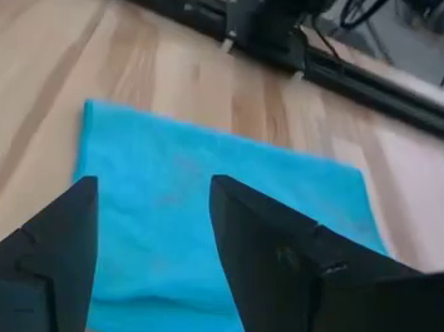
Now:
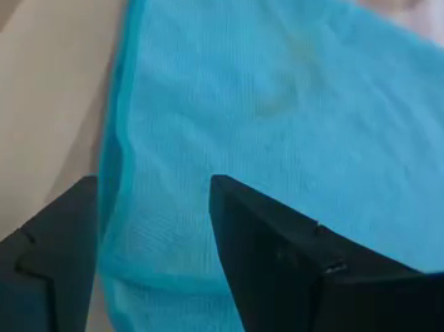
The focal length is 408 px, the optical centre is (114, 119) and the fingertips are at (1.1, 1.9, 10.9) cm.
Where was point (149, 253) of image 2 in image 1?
[101, 284]
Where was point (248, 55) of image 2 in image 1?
[152, 172]
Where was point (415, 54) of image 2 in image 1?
[272, 156]
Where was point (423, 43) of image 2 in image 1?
[277, 148]
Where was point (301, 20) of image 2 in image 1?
[186, 147]
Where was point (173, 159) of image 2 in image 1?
[110, 234]
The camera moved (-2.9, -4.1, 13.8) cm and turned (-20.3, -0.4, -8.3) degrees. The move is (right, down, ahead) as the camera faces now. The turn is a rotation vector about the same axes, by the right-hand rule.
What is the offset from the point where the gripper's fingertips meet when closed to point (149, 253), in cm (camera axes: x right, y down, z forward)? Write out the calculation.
Match in image 1: (101, 284)
Lens distortion: small
With the camera's turn undone = (101, 284) rotated by (20.3, 0.4, 8.3) degrees = (93, 129)
Disparity in y = 129 - 253 = -124 px
Pixels from centre = 129 - 119 = 10 px
Depth = (focal length · move down - pixels from centre · move ahead) / disparity = (408 · (-4.1) - 10 · 13.8) / (-124) = (-1672.8 - 138) / (-124) = -1810.8 / (-124) = 14.6 cm
Right of the camera = (x - centre x) · depth / focal length = (149 - 114) · 14.6 / 408 = 1.3 cm
Down from the camera = (y - centre y) · depth / focal length = (253 - 119) · 14.6 / 408 = 4.8 cm
Offset = (right, down, depth) - fingertips = (1.3, 4.8, 14.6) - (1.1, 1.9, 10.9) = (0.2, 2.9, 3.7) cm
If I closed now, would that point be between the fingertips? no
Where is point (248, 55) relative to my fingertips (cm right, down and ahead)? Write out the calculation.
Match in image 1: (152, 172)
Lens distortion: small
With the camera's turn undone = (152, 172) rotated by (20.3, 0.4, 8.3) degrees = (158, 31)
Disparity in x = 158 - 248 = -90 px
Pixels from centre = 158 - 114 = 44 px
Depth = (focal length · move right - pixels from centre · move ahead) / disparity = (408 · (-2.9) - 44 · 13.8) / (-90) = (-1183.2 - 607.2) / (-90) = -1790.4 / (-90) = 19.9 cm
Right of the camera = (x - centre x) · depth / focal length = (248 - 114) · 19.9 / 408 = 6.5 cm
Down from the camera = (y - centre y) · depth / focal length = (55 - 119) · 19.9 / 408 = -3.1 cm
Offset = (right, down, depth) - fingertips = (6.5, -3.1, 19.9) - (1.1, 1.9, 10.9) = (5.4, -5.0, 9.0) cm
If I closed now, would that point be between the fingertips? no
